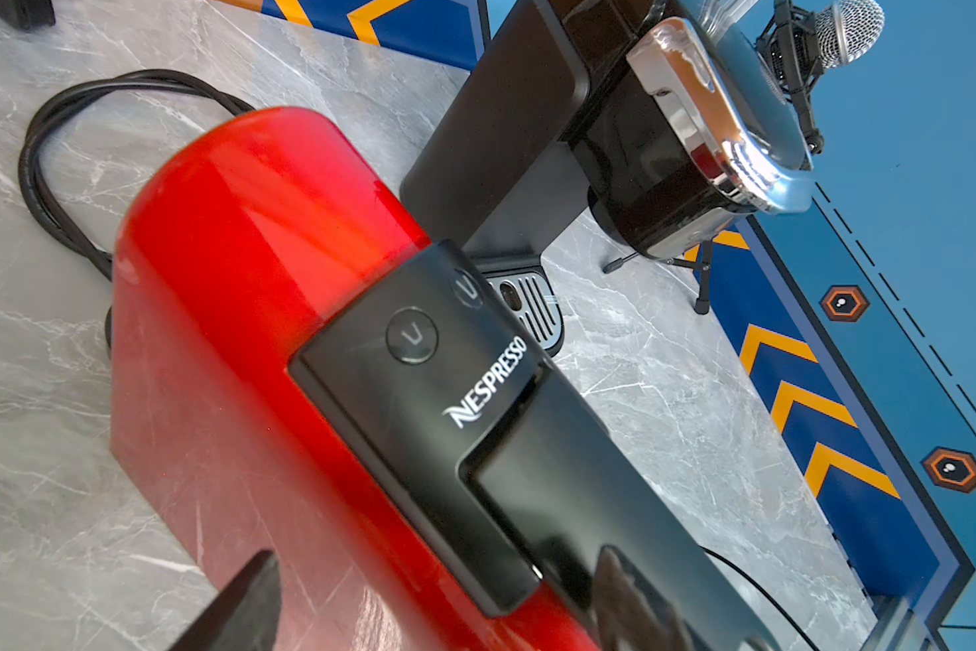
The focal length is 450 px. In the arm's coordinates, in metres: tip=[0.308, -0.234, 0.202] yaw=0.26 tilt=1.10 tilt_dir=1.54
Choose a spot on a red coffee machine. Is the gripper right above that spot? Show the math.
Red coffee machine: pixel (349, 421)
Where the gripper would land: (397, 578)
Offset right in the image ≈ -0.024 m
Offset up in the image ≈ 0.027 m
Image right, in the arm's axes = (cos(yaw), sin(yaw)) = (cos(0.26), sin(0.26)) = (0.966, 0.257)
Image up, in the arm's axes = (-sin(yaw), cos(yaw)) = (-0.257, 0.966)
Move = offset right × image right + offset up × image up = -0.024 × (0.966, 0.257) + 0.027 × (-0.257, 0.966) = (-0.030, 0.020) m
Goal = tip + move = (0.308, -0.234) + (-0.030, 0.020) = (0.278, -0.214) m
Distance to move = √((-0.030)² + 0.020²) = 0.036 m
Lined up (within 0.02 m)? 0.036 ≥ 0.02, so no
